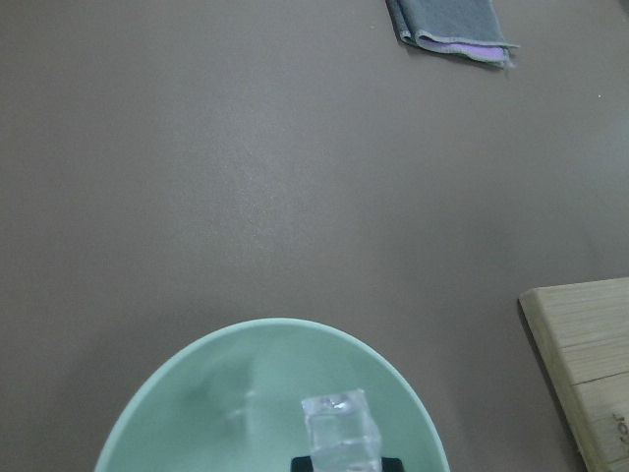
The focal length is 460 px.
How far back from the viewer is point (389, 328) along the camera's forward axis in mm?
273

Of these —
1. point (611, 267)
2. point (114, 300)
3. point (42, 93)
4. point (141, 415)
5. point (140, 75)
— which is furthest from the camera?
point (611, 267)

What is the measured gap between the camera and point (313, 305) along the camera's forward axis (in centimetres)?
26.3

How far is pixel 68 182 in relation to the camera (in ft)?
0.810

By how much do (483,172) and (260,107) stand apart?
18.2 centimetres

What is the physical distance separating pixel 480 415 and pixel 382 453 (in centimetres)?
8.7

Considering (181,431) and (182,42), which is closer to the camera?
(181,431)

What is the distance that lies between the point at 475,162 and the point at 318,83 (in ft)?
0.457

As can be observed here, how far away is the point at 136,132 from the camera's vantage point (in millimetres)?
275

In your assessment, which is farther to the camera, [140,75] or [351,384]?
[140,75]

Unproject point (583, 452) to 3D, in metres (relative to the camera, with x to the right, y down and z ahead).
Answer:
(0.160, 0.128, 0.271)

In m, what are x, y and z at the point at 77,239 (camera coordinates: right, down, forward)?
(-0.122, 0.000, 0.235)

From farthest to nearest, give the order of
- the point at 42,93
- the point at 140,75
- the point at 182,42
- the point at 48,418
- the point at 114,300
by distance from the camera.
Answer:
the point at 182,42, the point at 140,75, the point at 42,93, the point at 114,300, the point at 48,418

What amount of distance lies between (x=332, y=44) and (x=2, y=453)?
340 mm

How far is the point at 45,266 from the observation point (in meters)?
0.224

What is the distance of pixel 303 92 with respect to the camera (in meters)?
0.337

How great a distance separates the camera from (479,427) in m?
0.263

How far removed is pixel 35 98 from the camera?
0.263 meters

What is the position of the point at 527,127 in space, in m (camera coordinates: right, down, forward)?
(0.192, -0.100, 0.412)

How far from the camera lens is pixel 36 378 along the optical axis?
20.2 centimetres

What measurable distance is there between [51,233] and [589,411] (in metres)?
0.318

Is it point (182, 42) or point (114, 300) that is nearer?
point (114, 300)
